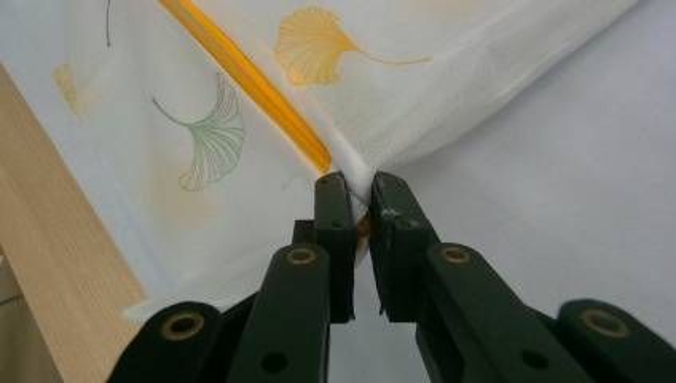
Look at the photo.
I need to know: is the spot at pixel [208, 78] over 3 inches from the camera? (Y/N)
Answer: Y
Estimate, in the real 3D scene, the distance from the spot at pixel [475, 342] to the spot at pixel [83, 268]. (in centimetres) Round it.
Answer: 22 centimetres
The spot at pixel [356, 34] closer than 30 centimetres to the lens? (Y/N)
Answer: Y
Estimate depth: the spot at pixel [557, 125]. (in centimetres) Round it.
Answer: 15 centimetres
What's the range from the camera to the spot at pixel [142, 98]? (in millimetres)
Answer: 209 millimetres
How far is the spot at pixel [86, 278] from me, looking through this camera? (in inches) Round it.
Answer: 8 inches
